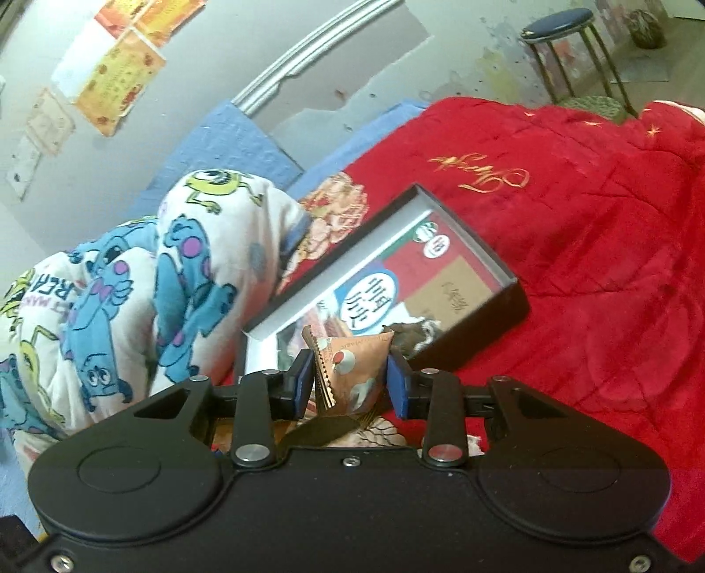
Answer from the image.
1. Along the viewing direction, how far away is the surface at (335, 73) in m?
It's roughly 1.00 m from the lens.
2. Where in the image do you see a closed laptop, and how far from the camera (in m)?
I'd need a view that shows the closed laptop, and this one doesn't.
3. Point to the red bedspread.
(595, 265)
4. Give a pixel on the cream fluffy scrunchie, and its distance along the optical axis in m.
I can't tell, because I don't see any cream fluffy scrunchie.
